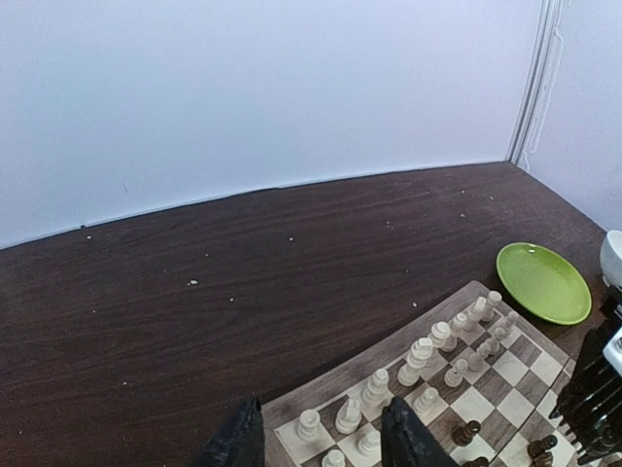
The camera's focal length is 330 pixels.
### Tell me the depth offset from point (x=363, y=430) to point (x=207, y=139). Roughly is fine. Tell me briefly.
Something like 0.25 m.

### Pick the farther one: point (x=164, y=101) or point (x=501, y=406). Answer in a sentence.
It's point (x=164, y=101).

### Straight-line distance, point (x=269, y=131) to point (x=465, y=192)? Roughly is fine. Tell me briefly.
Around 0.36 m.

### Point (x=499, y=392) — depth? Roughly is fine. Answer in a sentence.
That's 0.24 m.

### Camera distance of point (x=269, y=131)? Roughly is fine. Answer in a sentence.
That's 0.50 m.

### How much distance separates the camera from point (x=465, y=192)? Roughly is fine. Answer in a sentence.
It's about 0.56 m away.

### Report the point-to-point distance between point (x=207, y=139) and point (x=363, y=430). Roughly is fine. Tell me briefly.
Best guess: 0.44 m.

